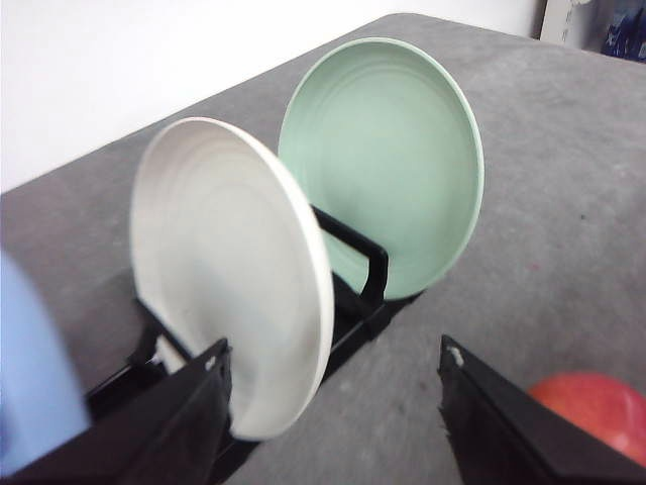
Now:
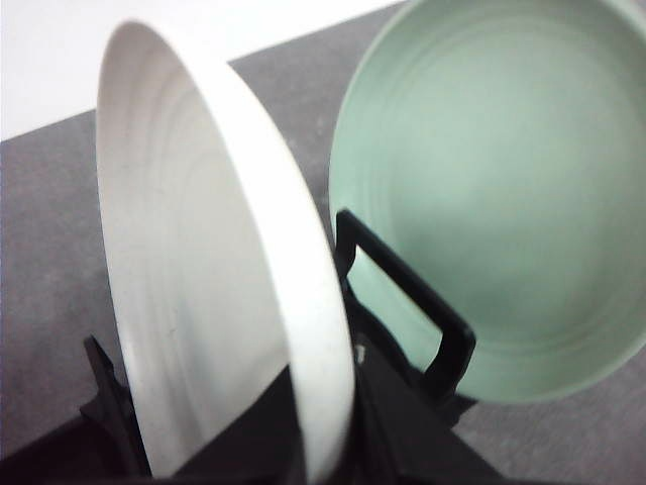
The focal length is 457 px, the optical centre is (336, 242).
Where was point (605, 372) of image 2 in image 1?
[459, 257]
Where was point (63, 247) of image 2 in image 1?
[71, 267]
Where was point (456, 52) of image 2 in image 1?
[349, 87]
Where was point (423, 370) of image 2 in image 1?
[361, 291]
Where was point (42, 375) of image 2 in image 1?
[82, 353]
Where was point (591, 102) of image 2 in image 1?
[427, 107]
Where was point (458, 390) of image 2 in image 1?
[385, 297]
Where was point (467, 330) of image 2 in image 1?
[382, 251]
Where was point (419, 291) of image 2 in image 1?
[350, 236]
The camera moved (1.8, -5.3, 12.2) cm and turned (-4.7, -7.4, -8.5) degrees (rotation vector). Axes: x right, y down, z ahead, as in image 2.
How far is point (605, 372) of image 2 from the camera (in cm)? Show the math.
In image 1: (459, 257)
Lens distortion: small
Corrected for the turn = (459, 257) rotated by (4.7, 7.4, 8.5) degrees = (524, 243)
Disparity in y = 243 - 372 = -129 px
Pixels from centre = 243 - 242 = 1 px
Depth = (focal length × move down - pixels from centre × move ahead) / disparity = (457 × (-5.3) - 1 × 12.2) / (-129) = (-2422.1 - 12.2) / (-129) = -2434.3 / (-129) = 18.9 cm
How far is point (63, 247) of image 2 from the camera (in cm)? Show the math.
In image 1: (71, 267)
Lens distortion: small
Corrected for the turn = (71, 267) rotated by (4.7, 7.4, 8.5) degrees = (146, 196)
Disparity in x = 146 - 63 = 83 px
Pixels from centre = 146 - 336 = -190 px
Depth = (focal length × move right - pixels from centre × move ahead) / disparity = (457 × 1.8 - (-190) × 12.2) / 83 = (822.6 - (-2318)) / 83 = 3140.6 / 83 = 37.8 cm
